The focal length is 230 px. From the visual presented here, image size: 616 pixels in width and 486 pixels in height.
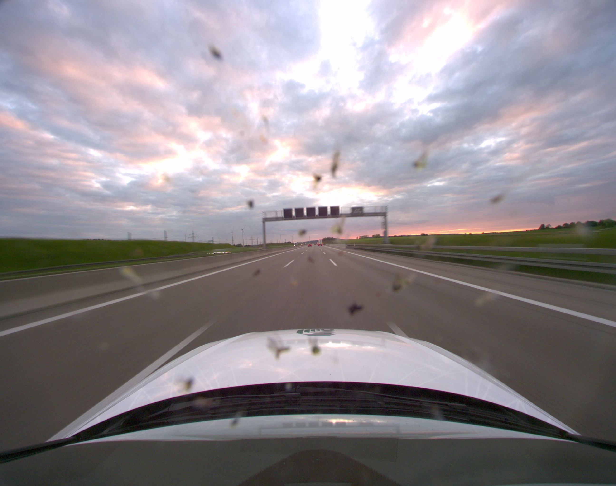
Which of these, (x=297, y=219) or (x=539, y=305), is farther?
(x=297, y=219)

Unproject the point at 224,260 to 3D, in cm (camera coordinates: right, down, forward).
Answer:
(-677, 143, 1781)

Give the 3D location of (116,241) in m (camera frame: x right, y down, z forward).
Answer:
(-33.94, 0.04, 39.87)

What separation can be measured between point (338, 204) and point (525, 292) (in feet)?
98.9

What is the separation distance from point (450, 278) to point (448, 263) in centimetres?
702

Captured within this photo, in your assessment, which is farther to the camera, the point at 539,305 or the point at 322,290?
the point at 322,290

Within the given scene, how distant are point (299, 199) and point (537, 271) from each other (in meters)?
29.9

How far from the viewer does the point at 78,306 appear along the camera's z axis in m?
6.37

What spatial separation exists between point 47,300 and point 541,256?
18349mm

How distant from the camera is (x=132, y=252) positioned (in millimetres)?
38155

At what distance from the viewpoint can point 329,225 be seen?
3647 cm

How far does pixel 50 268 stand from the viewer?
24482 mm

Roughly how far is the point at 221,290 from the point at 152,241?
163 feet

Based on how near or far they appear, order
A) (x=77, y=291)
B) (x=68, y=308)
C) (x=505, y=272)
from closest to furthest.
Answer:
(x=68, y=308) < (x=77, y=291) < (x=505, y=272)

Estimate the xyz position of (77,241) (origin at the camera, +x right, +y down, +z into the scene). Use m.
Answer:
(-32.85, -0.01, 32.22)

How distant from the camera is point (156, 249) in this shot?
4483cm

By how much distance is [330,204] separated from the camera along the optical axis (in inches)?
1419

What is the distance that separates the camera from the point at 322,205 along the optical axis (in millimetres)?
36061

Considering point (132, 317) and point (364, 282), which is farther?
point (364, 282)

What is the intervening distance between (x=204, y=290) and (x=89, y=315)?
10.5ft

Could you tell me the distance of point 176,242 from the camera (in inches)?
2190

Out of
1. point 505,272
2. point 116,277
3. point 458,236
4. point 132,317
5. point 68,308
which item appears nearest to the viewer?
point 132,317

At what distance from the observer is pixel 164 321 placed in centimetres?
493
